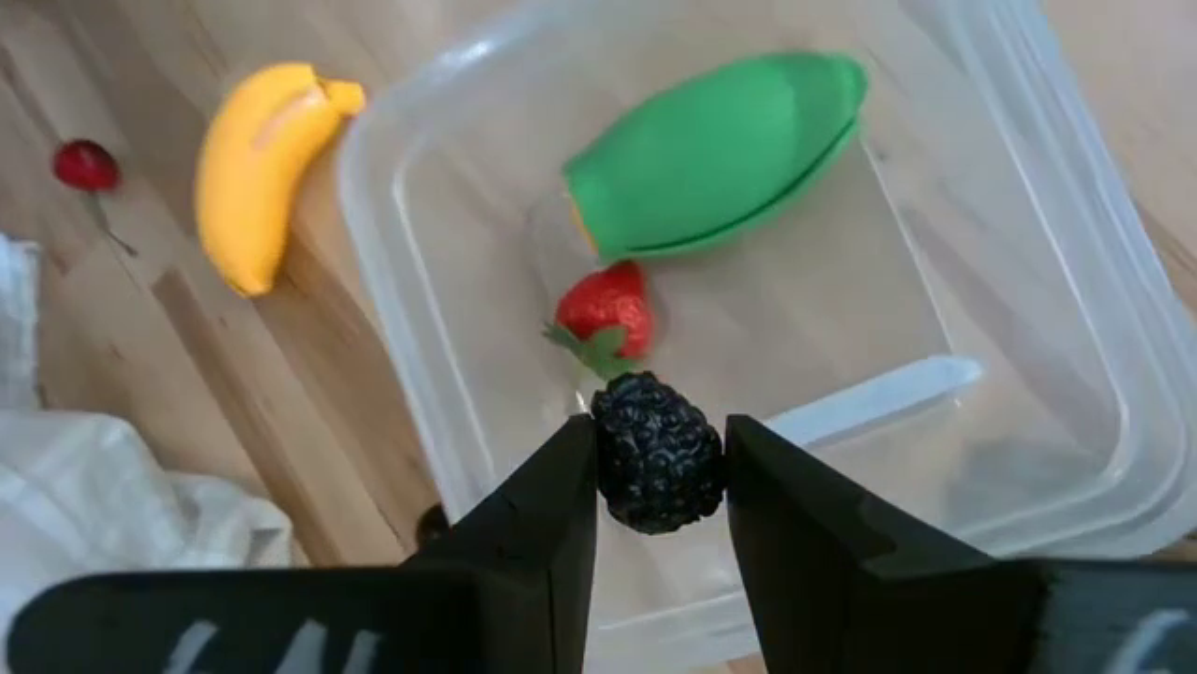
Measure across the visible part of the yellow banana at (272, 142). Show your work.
Actual span ~ 8.8 cm
Edge pixels: (212, 262), (311, 67)
Span in the image = sqrt((311 - 212)**2 + (262 - 67)**2) = 219 px
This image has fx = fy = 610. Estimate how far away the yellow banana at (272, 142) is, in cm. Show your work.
Distance = focal length * actual span / span in the image = 610 * 8.8 / 219 = 24.5 cm
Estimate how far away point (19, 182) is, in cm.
30.5
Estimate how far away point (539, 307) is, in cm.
22.6
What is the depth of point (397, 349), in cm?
24.4
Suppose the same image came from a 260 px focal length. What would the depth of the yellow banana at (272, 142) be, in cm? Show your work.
Distance = focal length * actual span / span in the image = 260 * 8.8 / 219 = 10.4 cm
